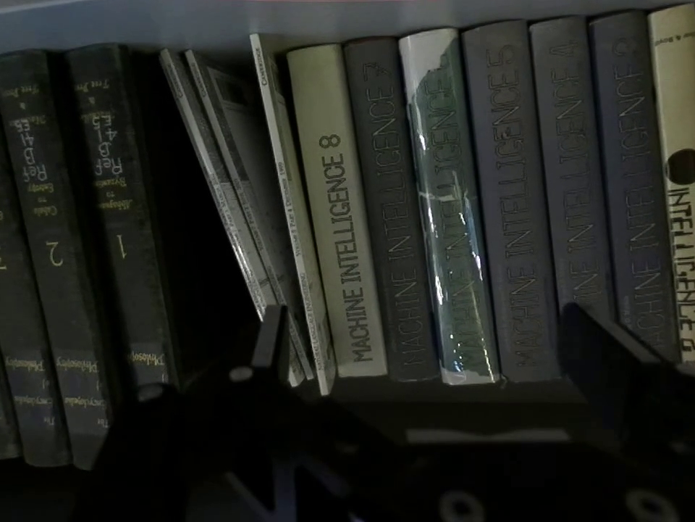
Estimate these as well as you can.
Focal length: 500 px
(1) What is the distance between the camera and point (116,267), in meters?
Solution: 0.330 meters
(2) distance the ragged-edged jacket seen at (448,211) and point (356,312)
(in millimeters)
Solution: 104 millimeters
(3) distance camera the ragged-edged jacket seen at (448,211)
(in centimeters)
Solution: 35.7 centimeters
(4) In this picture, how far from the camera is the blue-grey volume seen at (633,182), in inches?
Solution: 13.5 inches
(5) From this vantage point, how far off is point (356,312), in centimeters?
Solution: 38.6 centimeters
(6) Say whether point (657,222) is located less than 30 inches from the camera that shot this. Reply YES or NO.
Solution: YES
